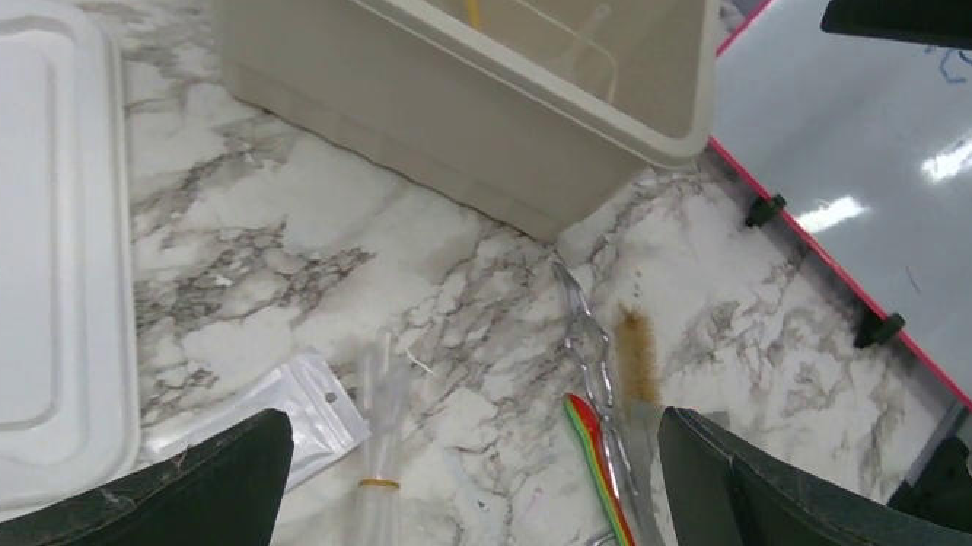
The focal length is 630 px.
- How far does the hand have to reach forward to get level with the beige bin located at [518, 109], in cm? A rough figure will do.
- 23 cm.
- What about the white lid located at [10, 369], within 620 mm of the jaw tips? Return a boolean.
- True
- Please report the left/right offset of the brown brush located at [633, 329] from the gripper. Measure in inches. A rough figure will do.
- 4 in right.
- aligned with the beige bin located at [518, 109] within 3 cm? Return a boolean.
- False
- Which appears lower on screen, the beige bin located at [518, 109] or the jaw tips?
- The jaw tips.
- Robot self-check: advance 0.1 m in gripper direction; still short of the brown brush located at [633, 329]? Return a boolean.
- True
